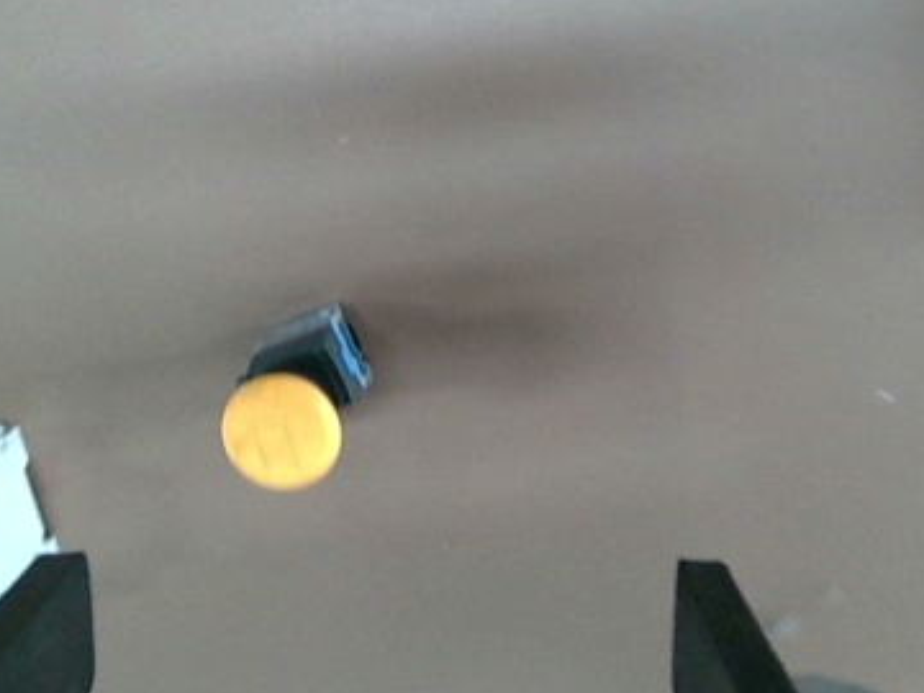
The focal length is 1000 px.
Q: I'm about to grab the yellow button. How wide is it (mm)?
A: 38
